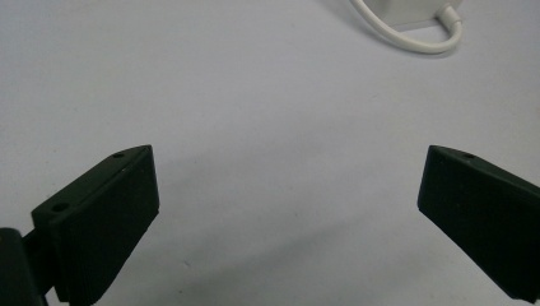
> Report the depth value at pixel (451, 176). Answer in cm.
About 8.1 centimetres from the camera.
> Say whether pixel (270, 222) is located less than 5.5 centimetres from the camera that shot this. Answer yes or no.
no
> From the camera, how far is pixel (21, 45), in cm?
Estimated at 15.8 centimetres.
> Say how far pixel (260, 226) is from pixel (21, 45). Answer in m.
Estimated: 0.171 metres.
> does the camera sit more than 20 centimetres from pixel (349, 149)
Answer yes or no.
no
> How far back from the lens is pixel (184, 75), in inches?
Around 6.5 inches.
